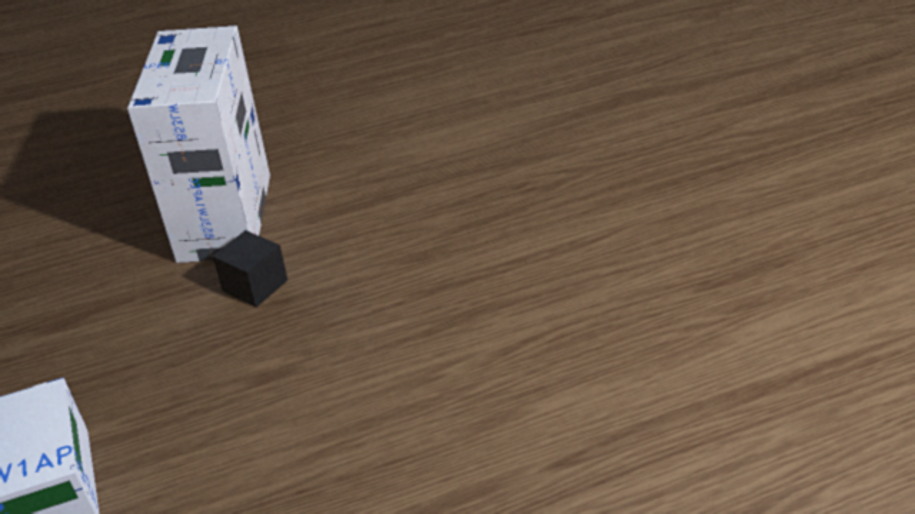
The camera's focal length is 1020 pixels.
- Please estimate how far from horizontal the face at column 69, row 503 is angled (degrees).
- around 90°
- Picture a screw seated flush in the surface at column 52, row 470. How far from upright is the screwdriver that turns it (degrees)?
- around 1°
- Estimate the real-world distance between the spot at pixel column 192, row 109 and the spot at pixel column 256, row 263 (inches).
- around 4.8 in
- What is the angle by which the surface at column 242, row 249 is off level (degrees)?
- around 0°
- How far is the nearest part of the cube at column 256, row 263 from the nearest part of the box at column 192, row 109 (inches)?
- around 0.3 in
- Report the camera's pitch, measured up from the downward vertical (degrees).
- around 49°
